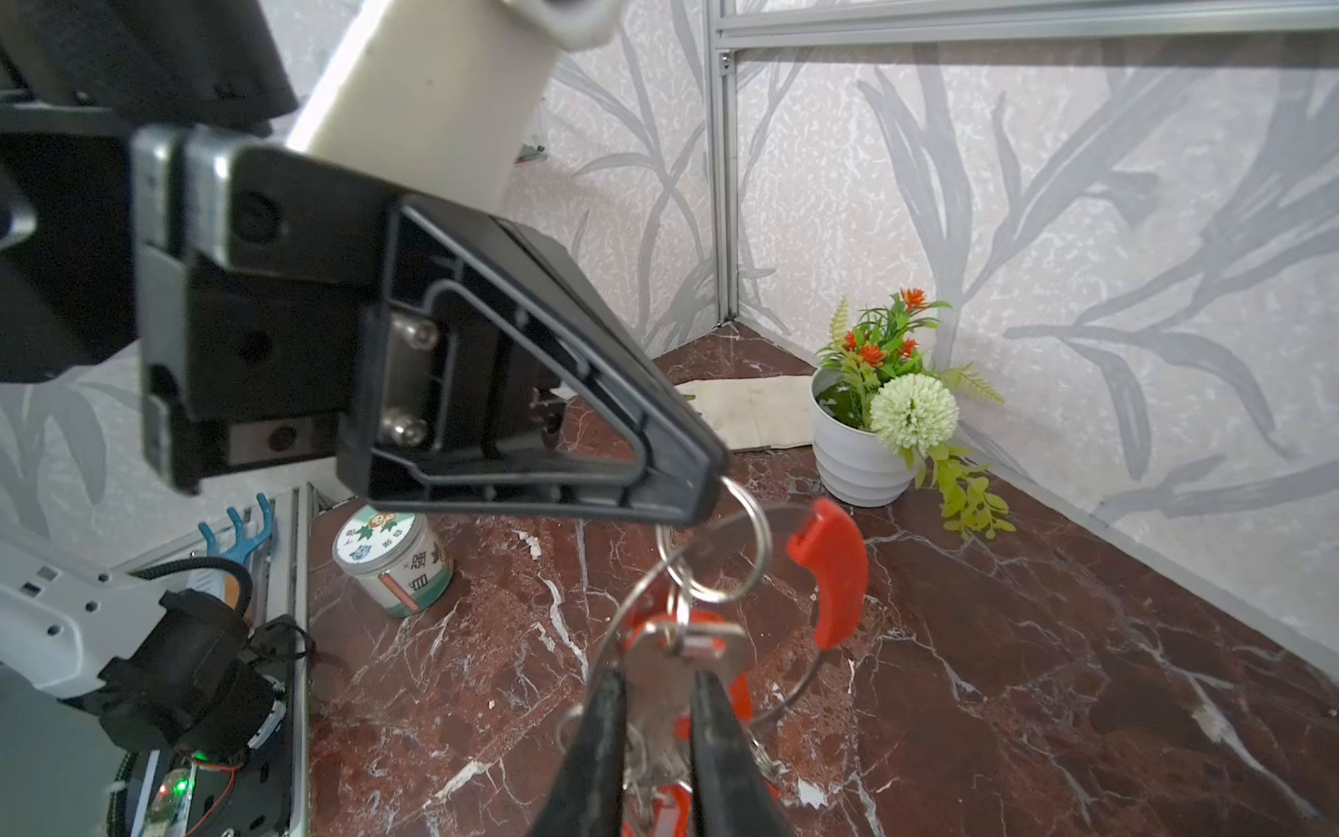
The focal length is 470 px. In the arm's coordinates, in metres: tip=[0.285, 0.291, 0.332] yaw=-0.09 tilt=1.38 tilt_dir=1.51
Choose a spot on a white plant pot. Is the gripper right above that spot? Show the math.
White plant pot: at (867, 475)
Spot straight below the gripper: below the picture
Error right in the picture ≈ 0.185 m
Error up in the picture ≈ 0.295 m
Picture right, in the arm's axes = (cos(yaw), sin(yaw)) = (cos(-0.09), sin(-0.09)) = (0.996, -0.090)
Picture up, in the arm's axes = (-sin(yaw), cos(yaw)) = (0.090, 0.996)
Move = error right × picture right + error up × picture up = 0.185 × (0.996, -0.090) + 0.295 × (0.090, 0.996) = (0.211, 0.277) m
Target = tip + move = (0.285, 0.291) + (0.211, 0.277) = (0.496, 0.568) m
Length of the move = √(0.211² + 0.277²) = 0.348 m
Lined up (within 0.02 m)? 0.348 ≥ 0.02, so no
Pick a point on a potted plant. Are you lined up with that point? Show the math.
Potted plant: at (886, 405)
Spot straight below the gripper: below the picture
Error right in the picture ≈ 0.179 m
Error up in the picture ≈ 0.272 m
Picture right, in the arm's axes = (cos(yaw), sin(yaw)) = (cos(-0.09), sin(-0.09)) = (0.996, -0.090)
Picture up, in the arm's axes = (-sin(yaw), cos(yaw)) = (0.090, 0.996)
Move = error right × picture right + error up × picture up = 0.179 × (0.996, -0.090) + 0.272 × (0.090, 0.996) = (0.203, 0.255) m
Target = tip + move = (0.285, 0.291) + (0.203, 0.255) = (0.488, 0.546) m
Length of the move = √(0.203² + 0.255²) = 0.326 m
Lined up (within 0.02 m)? 0.326 ≥ 0.02, so no
